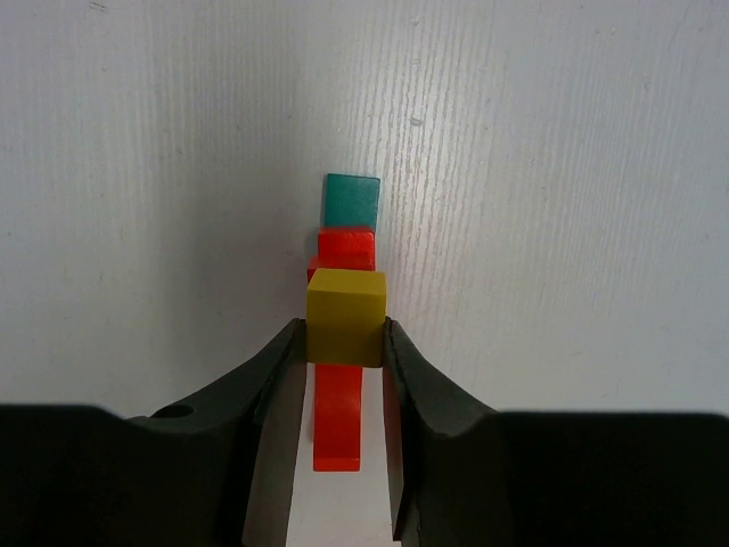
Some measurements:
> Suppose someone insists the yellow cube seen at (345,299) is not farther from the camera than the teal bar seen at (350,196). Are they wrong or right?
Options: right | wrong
right
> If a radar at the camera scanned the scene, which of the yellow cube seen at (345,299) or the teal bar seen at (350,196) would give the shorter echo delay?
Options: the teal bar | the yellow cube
the yellow cube
